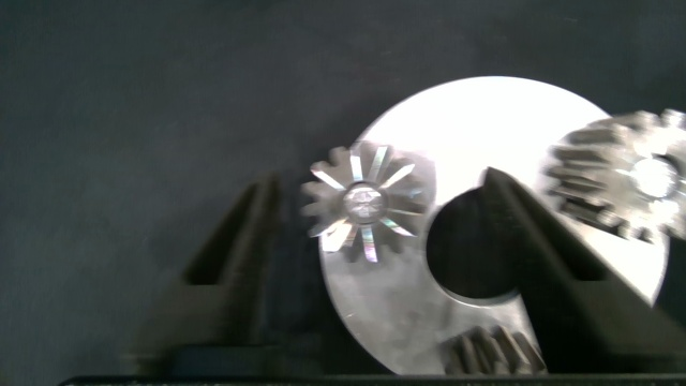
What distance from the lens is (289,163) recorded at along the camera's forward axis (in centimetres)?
15.4

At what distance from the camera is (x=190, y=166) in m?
0.160

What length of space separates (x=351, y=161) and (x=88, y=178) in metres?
0.133

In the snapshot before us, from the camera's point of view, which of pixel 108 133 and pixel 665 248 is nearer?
pixel 665 248

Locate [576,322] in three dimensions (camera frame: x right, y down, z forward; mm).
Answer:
(48, 27, 72)

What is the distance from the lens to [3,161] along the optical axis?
17.0 centimetres

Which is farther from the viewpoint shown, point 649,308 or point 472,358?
point 472,358

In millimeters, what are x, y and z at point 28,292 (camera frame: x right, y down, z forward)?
(-165, 51, 178)

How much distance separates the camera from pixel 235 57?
15.2cm

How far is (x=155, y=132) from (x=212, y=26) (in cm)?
5.4

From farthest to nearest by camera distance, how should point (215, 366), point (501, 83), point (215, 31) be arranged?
point (215, 31) > point (501, 83) > point (215, 366)

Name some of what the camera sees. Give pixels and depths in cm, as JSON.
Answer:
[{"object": "plate", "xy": [504, 118], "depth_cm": 13.3}, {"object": "big gear", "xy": [366, 201], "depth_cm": 12.3}]

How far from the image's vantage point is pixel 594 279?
7.9 cm

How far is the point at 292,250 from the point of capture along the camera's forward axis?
0.521 ft

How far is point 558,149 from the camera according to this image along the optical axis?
131 mm

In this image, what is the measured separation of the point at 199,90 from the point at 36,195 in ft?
0.330

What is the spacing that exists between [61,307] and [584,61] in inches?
10.57

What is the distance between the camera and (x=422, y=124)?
136 millimetres
